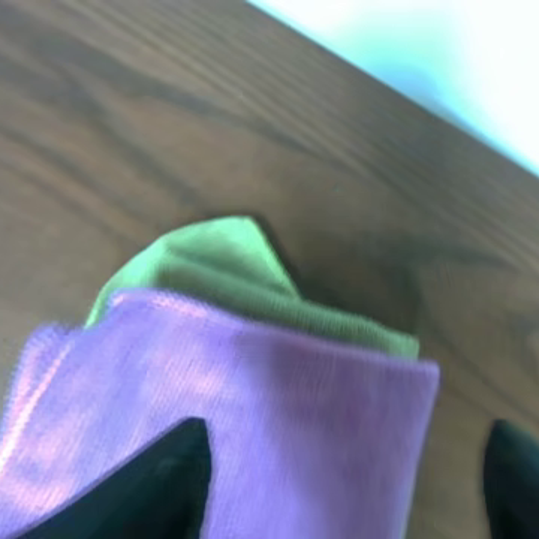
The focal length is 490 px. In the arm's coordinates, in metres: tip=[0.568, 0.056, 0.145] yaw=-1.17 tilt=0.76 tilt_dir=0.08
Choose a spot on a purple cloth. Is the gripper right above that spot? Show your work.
Purple cloth: pixel (313, 406)
Going straight down, the gripper lands at: (263, 419)
Error right in the picture ≈ 0.019 m
Error up in the picture ≈ 0.005 m
Picture right, in the arm's axes = (cos(yaw), sin(yaw)) = (cos(-1.17), sin(-1.17)) = (0.390, -0.921)
Picture up, in the arm's axes = (-sin(yaw), cos(yaw)) = (0.921, 0.390)
Move = error right * picture right + error up * picture up = 0.019 * (0.390, -0.921) + 0.005 * (0.921, 0.390) = (0.012, -0.016) m
New position = tip + move = (0.568, 0.056) + (0.012, -0.016) = (0.580, 0.040) m
Distance to move = sqrt(0.012^2 + (-0.016)^2) = 0.02000 m
Lined up (within 0.02 m)? 0.02000 >= 0.02, so no
